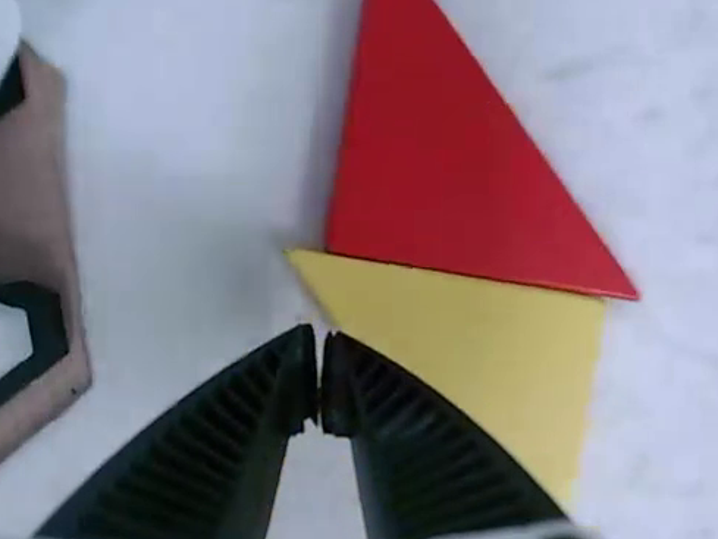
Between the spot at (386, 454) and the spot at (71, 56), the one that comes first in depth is the spot at (386, 454).
